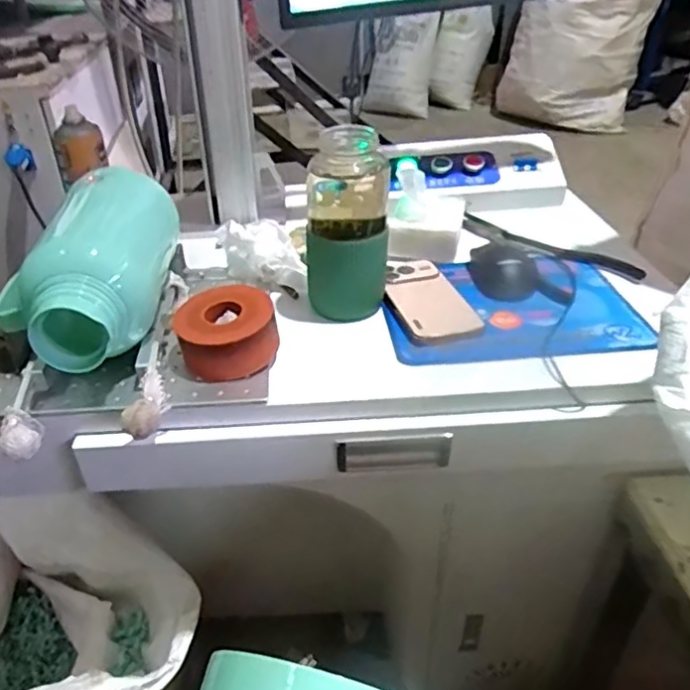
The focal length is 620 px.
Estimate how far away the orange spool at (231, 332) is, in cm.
62.7
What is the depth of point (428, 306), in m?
0.685
